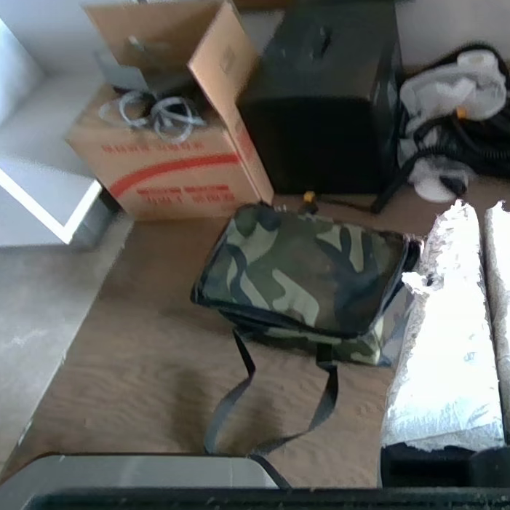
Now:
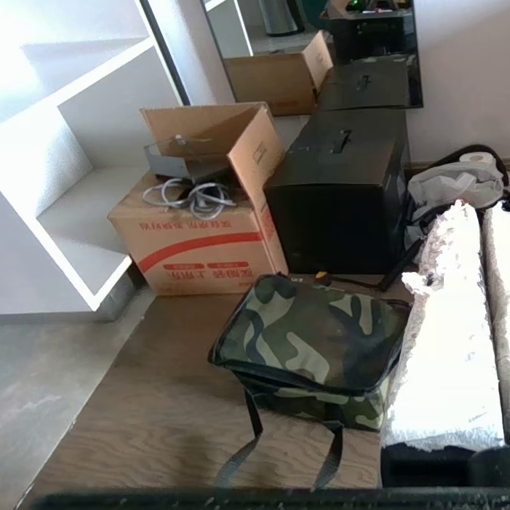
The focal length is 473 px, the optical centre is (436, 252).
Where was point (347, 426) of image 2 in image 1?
[342, 361]
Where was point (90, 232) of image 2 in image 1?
[51, 153]
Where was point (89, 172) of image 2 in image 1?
[42, 80]
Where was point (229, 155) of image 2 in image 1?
[190, 66]
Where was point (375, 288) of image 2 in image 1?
[367, 211]
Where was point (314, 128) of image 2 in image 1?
[290, 27]
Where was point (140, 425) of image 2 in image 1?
[132, 360]
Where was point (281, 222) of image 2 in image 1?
[260, 140]
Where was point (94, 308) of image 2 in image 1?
[66, 240]
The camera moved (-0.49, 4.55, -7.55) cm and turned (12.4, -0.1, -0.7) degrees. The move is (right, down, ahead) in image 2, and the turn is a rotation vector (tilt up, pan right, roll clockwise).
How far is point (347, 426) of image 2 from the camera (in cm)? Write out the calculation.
In image 1: (342, 361)
Lens distortion: small
Without the rotation = (342, 361) rotated by (-12.4, 0.1, 0.7) degrees = (333, 475)
Shift in y = 475 - 426 = 49 px
Pixels from centre = 475 - 252 = 223 px
Depth = (focal length * move down - pixels from centre * move ahead) / shift = (473 * 4.55 - 223 * (-7.55)) / 49 = (2152.15 - (-1683.65)) / 49 = 3835.8 / 49 = 78.3 cm
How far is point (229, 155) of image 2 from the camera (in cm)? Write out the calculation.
In image 1: (190, 66)
Lens distortion: small
Without the rotation = (190, 66) rotated by (-12.4, 0.1, 0.7) degrees = (207, 174)
Shift in x = 207 - 229 = -22 px
Pixels from centre = 207 - 436 = -229 px
Depth = (focal length * move right - pixels from centre * move ahead) / shift = (473 * (-0.49) - (-229) * (-7.55)) / (-22) = (-231.77 - 1728.95) / (-22) = -1960.72 / (-22) = 89.1 cm
